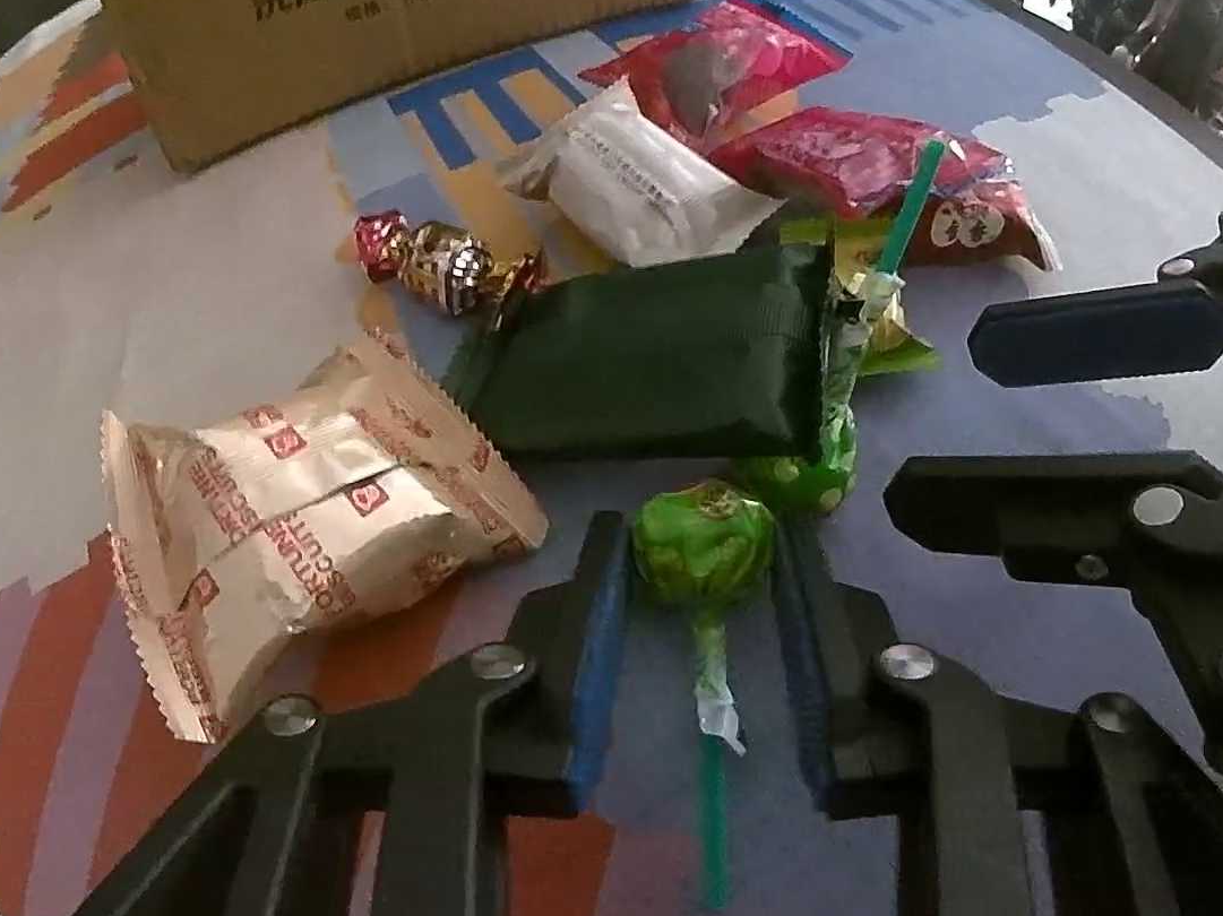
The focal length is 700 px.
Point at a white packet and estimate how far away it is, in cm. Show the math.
Position in the image: (642, 176)
Edges: (594, 244), (676, 140)
Apparent size = sqrt((676 - 594)^2 + (244 - 140)^2) = 132 px
Actual size: about 3.3 cm
Depth = focal length * actual size / apparent size = 700 * 3.3 / 132 = 17.5 cm
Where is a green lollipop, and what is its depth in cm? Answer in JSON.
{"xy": [704, 550], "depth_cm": 11.0}
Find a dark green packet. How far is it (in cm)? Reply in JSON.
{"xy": [653, 357], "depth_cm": 13.1}
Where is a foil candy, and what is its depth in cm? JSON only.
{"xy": [444, 261], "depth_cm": 15.5}
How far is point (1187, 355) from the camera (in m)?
0.109
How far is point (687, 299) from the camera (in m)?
0.138
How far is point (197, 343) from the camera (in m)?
0.159
